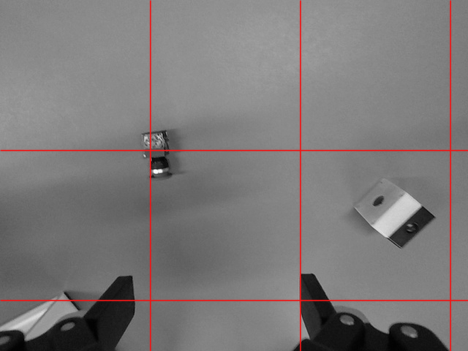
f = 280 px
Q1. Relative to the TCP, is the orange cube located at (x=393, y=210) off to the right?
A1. yes

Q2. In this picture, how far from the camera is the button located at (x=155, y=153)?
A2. Estimated at 0.447 metres.

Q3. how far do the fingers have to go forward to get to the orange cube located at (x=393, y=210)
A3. About 0.255 metres.

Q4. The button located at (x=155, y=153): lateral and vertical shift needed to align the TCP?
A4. You'd go 0.113 metres left and 0.063 metres up.

